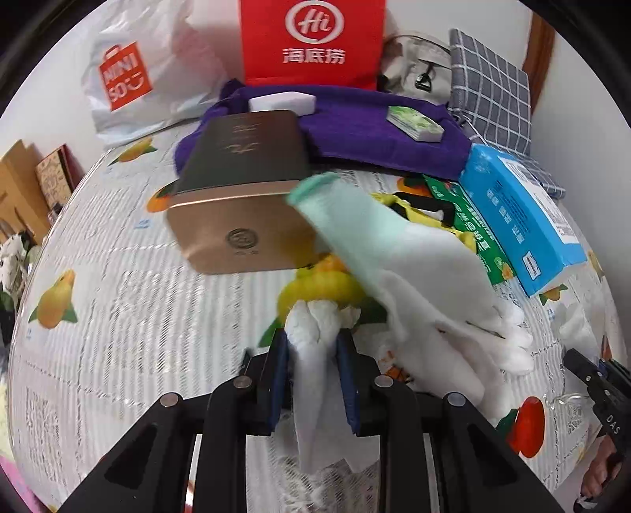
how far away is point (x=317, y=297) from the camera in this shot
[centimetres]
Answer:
14.9
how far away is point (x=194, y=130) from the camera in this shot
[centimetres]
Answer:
27.6
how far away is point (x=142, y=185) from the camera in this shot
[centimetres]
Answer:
20.8
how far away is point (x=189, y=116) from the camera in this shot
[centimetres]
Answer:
28.1
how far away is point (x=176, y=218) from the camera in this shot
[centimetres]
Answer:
10.9
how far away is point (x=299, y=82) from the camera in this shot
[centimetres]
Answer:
30.8
